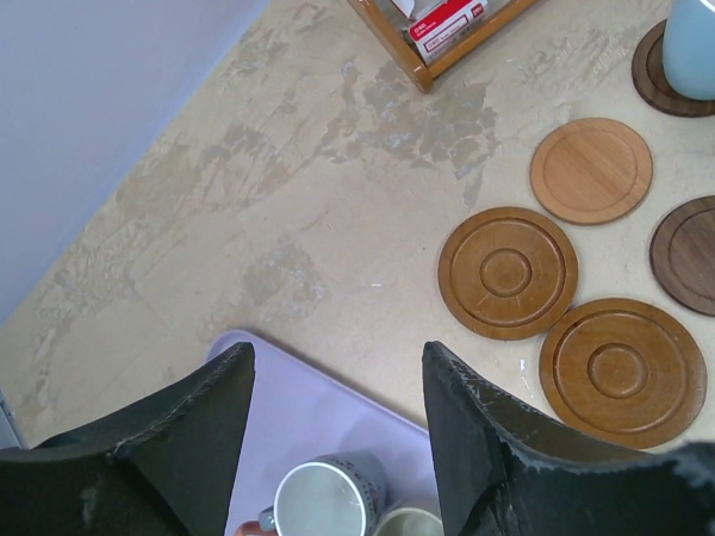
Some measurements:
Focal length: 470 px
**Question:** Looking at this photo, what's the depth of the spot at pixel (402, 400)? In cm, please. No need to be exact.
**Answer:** 39 centimeters.

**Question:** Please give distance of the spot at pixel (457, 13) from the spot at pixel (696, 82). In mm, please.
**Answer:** They're about 192 millimeters apart.

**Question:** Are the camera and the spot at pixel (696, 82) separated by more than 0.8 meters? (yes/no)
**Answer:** no

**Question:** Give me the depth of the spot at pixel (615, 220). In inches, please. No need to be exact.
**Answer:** I'd estimate 14 inches.

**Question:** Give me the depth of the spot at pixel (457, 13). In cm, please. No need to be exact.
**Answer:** Roughly 40 centimeters from the viewpoint.

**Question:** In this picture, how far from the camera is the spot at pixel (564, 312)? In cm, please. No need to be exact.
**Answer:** That's 35 centimeters.

